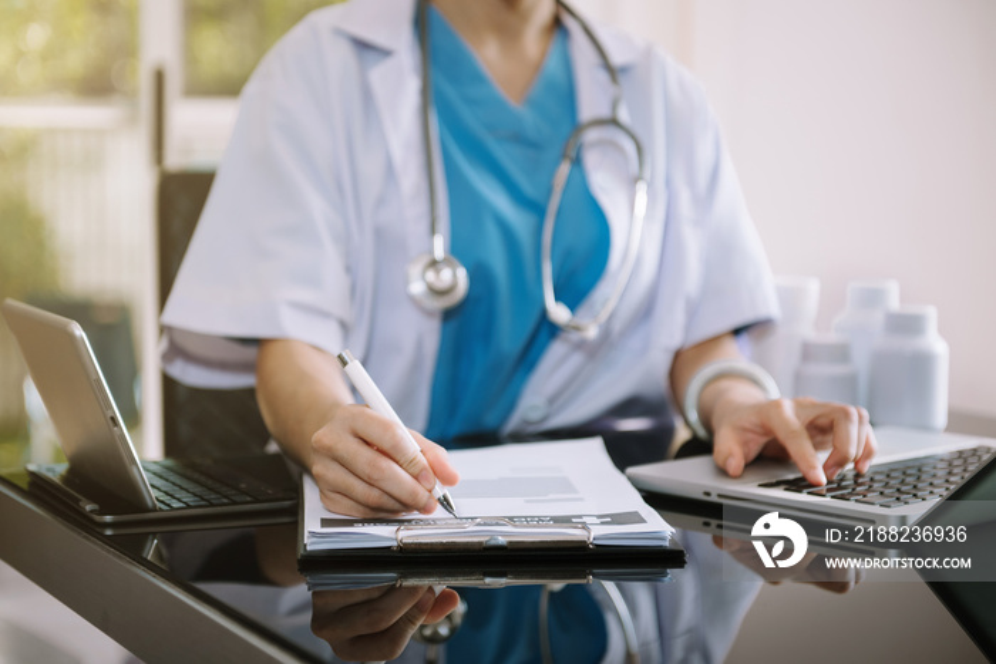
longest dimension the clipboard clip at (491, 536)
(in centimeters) 11.3 cm or so.
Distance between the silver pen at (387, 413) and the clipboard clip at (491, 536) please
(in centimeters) Just about 12.9 cm.
